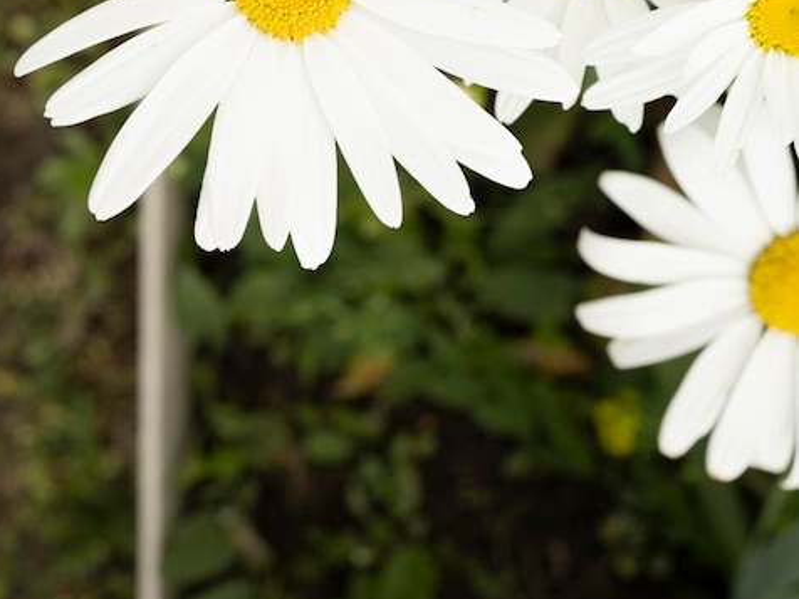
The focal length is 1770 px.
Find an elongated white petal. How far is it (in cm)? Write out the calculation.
Position in the image: (309, 170)
Edges: (296, 47), (318, 265)
Apparent span = sqrt((318 - 296)^2 + (265 - 47)^2) = 219 px
Actual span: about 4.0 cm
Depth = focal length * actual span / apparent span = 1770 * 4.0 / 219 = 32.3 cm
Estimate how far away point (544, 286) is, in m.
0.466
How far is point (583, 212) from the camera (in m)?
0.475
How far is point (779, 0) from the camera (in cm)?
31.4
